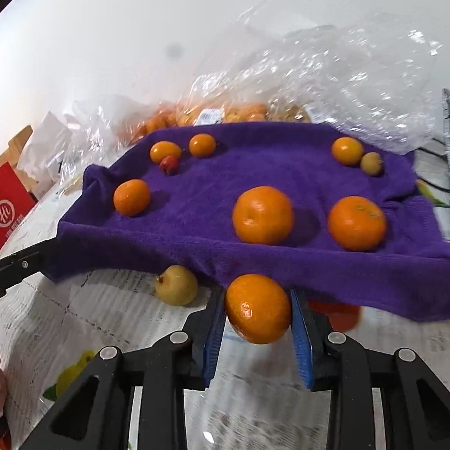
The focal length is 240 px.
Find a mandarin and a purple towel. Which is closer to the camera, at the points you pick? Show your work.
Mandarin: pixel (258, 308), depth ≈ 10.2 cm
Purple towel: pixel (215, 186), depth ≈ 23.9 cm
Comparison: 10.2 < 23.9
Closer: mandarin
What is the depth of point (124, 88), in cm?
43.5
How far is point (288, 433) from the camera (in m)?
0.089
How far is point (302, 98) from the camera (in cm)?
29.8
